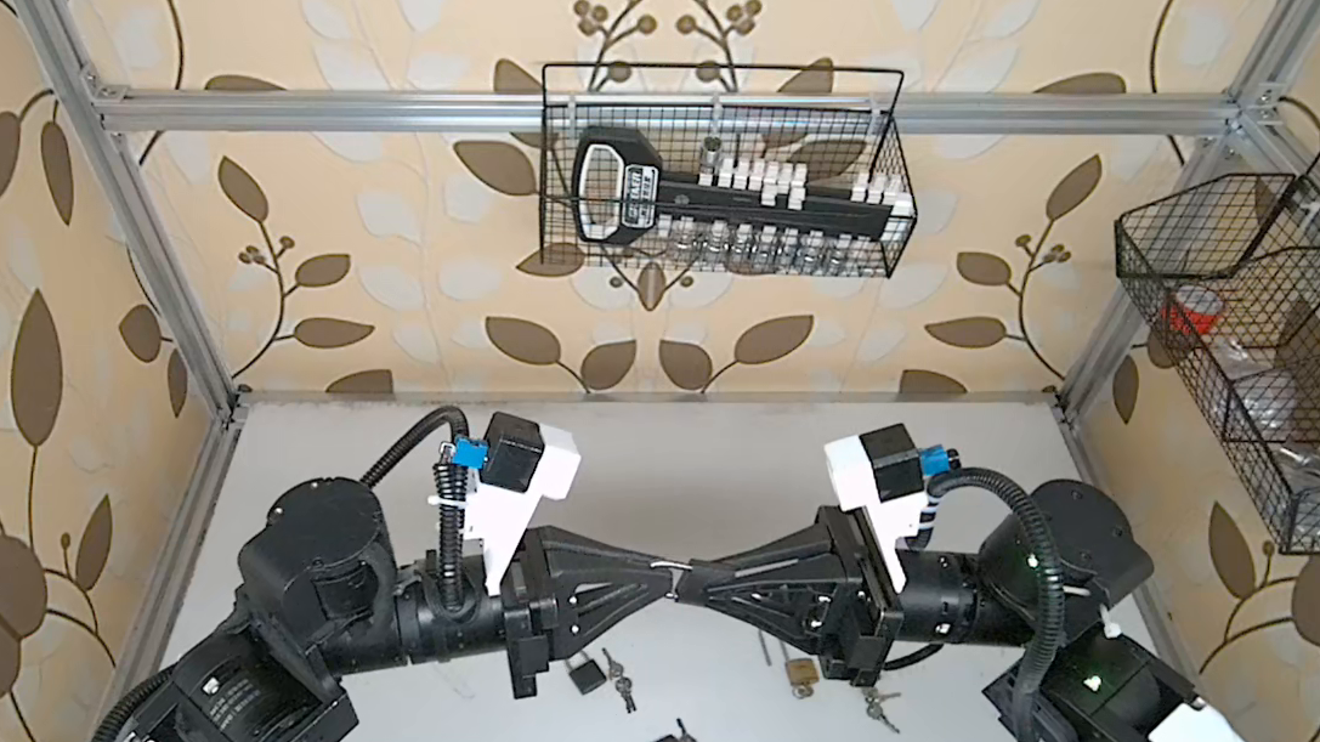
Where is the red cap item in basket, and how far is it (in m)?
(1195, 306), 0.884 m
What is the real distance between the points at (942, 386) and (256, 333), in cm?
94.3
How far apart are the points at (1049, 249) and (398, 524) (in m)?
0.95
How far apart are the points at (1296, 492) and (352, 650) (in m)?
0.66
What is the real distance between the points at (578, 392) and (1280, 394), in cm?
79.3
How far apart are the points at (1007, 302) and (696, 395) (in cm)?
41.7
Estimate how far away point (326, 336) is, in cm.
120.0
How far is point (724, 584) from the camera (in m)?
0.53
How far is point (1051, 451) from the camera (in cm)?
119.0
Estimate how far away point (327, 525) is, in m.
0.43
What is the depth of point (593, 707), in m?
0.95
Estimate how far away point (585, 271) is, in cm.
112.1
